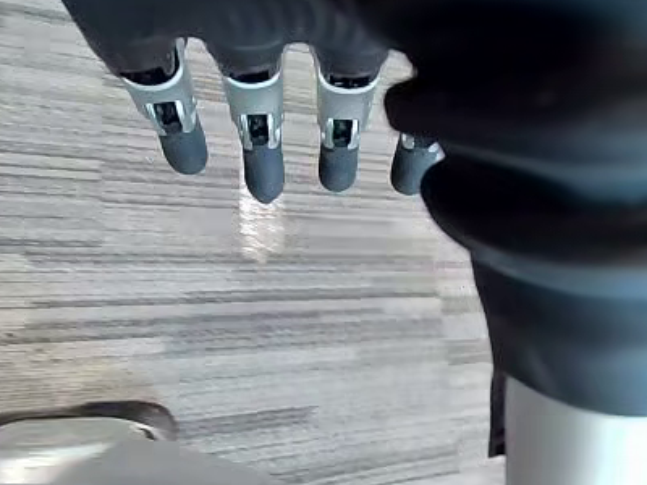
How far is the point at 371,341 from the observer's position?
617mm

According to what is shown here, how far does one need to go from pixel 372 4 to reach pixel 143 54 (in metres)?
0.06

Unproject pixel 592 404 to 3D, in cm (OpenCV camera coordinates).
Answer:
(3.3, 2.0, 6.0)

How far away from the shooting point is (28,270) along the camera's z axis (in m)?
0.48

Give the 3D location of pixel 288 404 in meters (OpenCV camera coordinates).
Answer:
(-0.040, 0.188, 0.558)

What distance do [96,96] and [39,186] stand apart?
11.8cm

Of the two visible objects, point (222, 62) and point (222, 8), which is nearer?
point (222, 8)

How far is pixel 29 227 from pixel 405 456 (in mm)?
501

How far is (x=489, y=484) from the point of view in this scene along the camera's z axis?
0.65m

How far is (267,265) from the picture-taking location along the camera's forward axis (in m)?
0.58

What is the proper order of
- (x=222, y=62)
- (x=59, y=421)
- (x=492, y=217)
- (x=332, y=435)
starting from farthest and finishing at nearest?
(x=332, y=435) → (x=59, y=421) → (x=222, y=62) → (x=492, y=217)

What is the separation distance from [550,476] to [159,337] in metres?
0.50

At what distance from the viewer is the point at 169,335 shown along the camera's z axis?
52.0 cm

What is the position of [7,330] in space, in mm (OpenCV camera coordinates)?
(-303, 85, 466)

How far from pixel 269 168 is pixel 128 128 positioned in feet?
1.37

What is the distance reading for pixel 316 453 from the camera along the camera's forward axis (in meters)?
0.56

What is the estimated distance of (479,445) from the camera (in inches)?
25.75

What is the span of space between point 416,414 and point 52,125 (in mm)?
543

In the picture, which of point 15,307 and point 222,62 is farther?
point 15,307

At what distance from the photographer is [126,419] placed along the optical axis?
1.589 feet

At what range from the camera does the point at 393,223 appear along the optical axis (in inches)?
26.15

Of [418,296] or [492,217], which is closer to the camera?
[492,217]

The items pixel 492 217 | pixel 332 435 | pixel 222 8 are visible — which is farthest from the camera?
pixel 332 435
